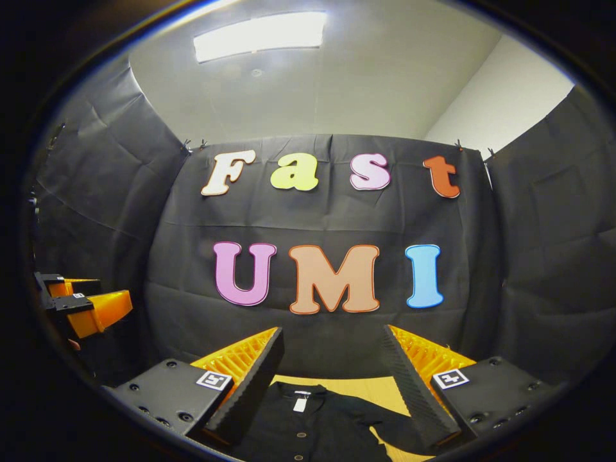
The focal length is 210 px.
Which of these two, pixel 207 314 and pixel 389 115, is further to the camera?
pixel 389 115

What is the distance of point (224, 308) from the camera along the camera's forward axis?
53.4cm

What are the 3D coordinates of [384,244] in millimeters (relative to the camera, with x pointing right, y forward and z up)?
(203, 534, -38)

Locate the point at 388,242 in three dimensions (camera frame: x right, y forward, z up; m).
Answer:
(0.214, 0.534, -0.030)

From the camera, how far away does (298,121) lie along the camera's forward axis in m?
1.143

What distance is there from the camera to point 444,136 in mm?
854

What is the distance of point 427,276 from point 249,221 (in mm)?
529

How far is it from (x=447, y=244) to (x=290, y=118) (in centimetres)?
114.5

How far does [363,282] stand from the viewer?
1.707 ft

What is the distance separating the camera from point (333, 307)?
51.4cm

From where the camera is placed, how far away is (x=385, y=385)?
16.61 inches

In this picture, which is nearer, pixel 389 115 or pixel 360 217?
pixel 360 217

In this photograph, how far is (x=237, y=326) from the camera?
0.524m

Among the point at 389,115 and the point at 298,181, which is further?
the point at 389,115

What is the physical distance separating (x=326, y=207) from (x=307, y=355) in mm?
473

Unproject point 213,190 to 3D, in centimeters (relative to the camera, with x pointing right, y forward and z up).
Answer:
(-28.8, 59.4, 14.4)

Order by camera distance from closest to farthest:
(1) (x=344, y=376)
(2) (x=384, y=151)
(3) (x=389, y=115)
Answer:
(1) (x=344, y=376) → (2) (x=384, y=151) → (3) (x=389, y=115)

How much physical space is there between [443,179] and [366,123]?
0.750 meters

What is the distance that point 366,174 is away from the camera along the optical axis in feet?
1.869

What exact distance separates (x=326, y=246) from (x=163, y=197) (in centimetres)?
58.8

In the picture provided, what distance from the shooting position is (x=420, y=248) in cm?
52.8

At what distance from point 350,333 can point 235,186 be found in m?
0.581

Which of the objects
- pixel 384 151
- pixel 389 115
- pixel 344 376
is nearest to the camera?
pixel 344 376
